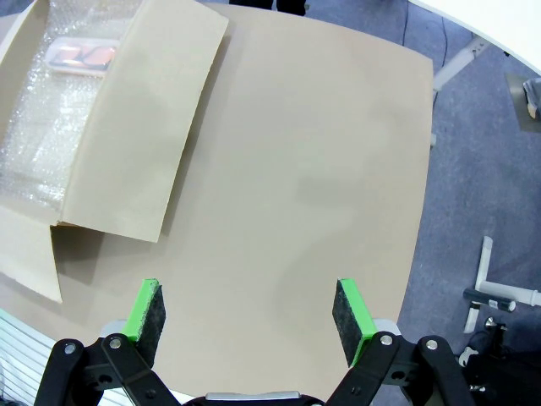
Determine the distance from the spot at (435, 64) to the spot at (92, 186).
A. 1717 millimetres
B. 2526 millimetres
A. 1717 millimetres
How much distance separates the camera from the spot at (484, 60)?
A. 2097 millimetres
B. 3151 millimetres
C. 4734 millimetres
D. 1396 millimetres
D. 1396 millimetres
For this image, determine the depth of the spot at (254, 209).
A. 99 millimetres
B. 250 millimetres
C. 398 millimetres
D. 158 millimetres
C. 398 millimetres
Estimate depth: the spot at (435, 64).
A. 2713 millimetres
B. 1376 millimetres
B. 1376 millimetres
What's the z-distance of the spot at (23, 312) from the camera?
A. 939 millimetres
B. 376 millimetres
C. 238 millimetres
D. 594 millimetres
B. 376 millimetres
